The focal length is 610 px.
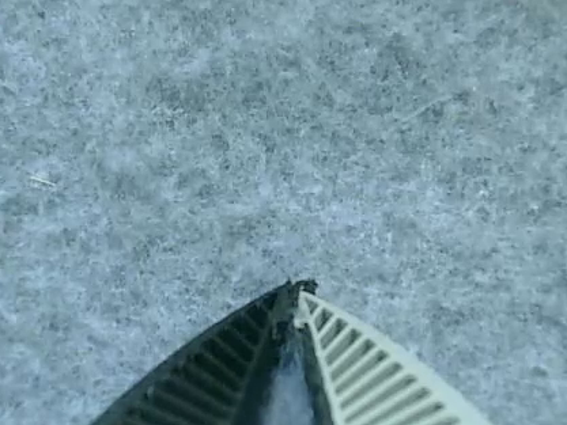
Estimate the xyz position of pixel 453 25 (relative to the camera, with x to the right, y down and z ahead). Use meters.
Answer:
(0.036, -0.040, 0.129)

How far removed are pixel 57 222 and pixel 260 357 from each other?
0.064m

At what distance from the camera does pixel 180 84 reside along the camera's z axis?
0.456ft

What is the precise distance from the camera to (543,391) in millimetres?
124

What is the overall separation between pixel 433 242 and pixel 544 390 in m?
0.037

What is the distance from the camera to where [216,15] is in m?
0.138

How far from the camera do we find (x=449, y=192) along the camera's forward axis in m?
0.128

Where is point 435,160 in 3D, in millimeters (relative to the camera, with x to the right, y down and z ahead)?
(32, -11, 129)

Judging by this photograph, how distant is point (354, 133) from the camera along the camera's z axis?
0.434 feet

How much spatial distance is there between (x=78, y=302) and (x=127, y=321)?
0.040ft

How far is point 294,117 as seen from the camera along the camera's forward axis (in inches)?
5.29

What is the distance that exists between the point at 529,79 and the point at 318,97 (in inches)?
1.74

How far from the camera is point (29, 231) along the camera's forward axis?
0.472 ft

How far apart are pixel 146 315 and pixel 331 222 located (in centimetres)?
4.6

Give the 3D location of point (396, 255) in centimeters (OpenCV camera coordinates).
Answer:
(2.4, 0.9, 13.0)

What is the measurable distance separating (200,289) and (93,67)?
0.057 m

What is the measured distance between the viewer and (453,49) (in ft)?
0.424

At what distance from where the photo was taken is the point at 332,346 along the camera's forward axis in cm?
10.7
